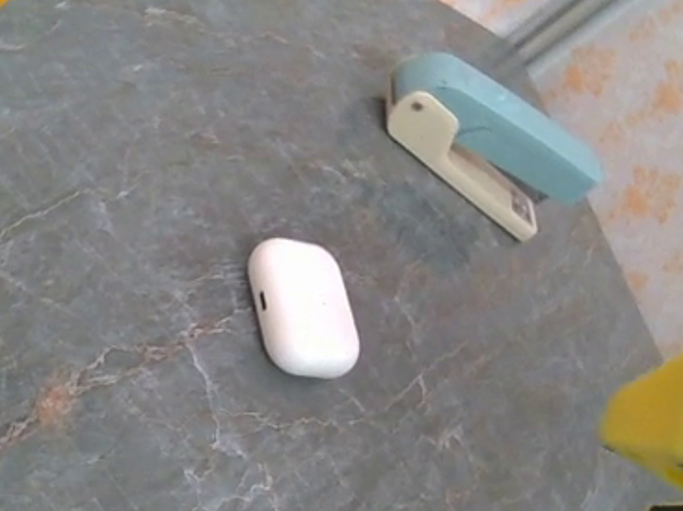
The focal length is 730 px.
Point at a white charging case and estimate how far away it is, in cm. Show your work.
Pixel: (296, 281)
Endpoints: (285, 240), (321, 377)
Apparent span = sqrt((321 - 285)^2 + (377 - 240)^2) = 142 px
True span: about 5.8 cm
Depth = focal length * true span / apparent span = 730 * 5.8 / 142 = 29.8 cm
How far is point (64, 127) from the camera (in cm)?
27.3
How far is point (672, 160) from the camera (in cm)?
65.7
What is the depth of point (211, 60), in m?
0.354
